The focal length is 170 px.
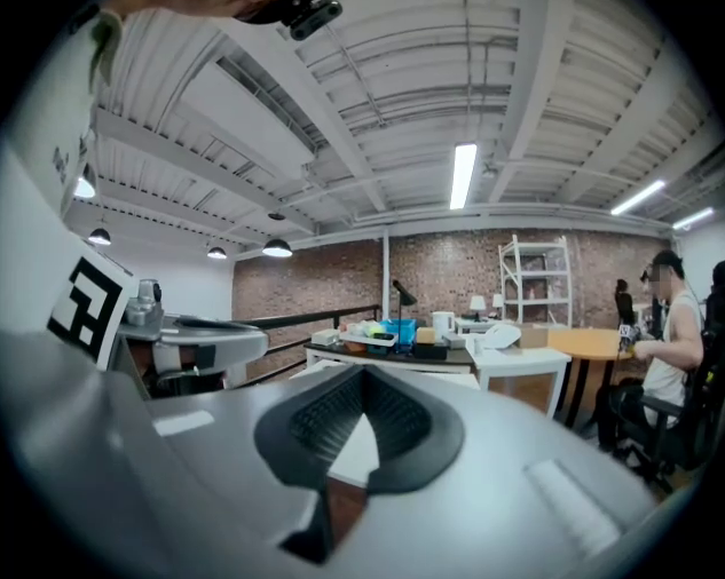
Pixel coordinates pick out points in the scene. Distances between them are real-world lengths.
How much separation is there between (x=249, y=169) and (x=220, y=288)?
4807 mm

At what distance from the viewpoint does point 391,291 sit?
10.693 ft

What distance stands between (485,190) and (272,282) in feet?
17.464

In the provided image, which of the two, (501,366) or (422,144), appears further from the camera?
(422,144)

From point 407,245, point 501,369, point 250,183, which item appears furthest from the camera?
point 407,245

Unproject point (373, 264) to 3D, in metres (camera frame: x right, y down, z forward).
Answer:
(0.231, -0.497, 3.438)

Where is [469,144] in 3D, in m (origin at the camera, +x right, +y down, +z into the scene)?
(0.884, -1.194, 1.019)

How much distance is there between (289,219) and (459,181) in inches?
118.39

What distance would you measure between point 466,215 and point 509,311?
186.1cm

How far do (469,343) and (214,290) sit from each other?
22.541 feet

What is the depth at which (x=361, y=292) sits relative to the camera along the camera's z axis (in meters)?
3.512

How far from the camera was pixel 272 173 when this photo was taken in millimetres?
1730

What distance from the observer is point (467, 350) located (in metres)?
1.022

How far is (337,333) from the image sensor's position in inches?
55.78

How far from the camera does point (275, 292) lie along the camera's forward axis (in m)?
4.494

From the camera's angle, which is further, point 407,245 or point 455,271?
point 407,245

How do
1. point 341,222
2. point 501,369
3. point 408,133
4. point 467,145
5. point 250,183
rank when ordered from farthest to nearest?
point 341,222
point 250,183
point 408,133
point 467,145
point 501,369

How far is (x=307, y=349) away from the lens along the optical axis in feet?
4.202

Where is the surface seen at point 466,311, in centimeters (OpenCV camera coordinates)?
(179.5, 39.8, 270.3)

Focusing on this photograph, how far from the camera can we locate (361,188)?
2.612 m

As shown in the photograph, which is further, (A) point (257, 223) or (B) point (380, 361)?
(A) point (257, 223)

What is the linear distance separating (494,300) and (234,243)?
24.632 ft

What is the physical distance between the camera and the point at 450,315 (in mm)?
1441
